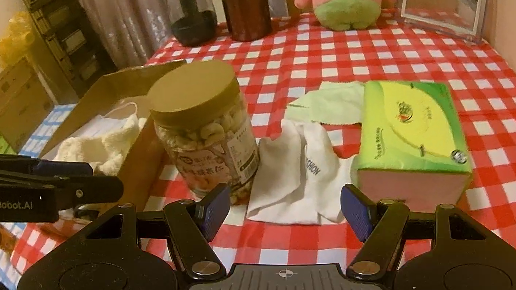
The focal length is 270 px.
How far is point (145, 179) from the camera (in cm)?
31.5
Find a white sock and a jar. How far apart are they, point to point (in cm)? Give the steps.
White sock: at (304, 174), depth ≈ 28.4 cm
Jar: at (204, 126), depth ≈ 23.4 cm
Offset across the image ≈ 10.5 cm
Depth offset = 28.4 - 23.4 = 5.0 cm
Straight-line distance = √(offset across the image² + depth offset²) = √(10.5² + 5.0²) = 11.6 cm
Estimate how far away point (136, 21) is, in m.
1.714
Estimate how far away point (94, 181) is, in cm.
14.2
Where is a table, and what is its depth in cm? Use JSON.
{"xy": [505, 126], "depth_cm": 29.9}
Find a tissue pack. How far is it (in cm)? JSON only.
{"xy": [410, 134], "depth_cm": 21.5}
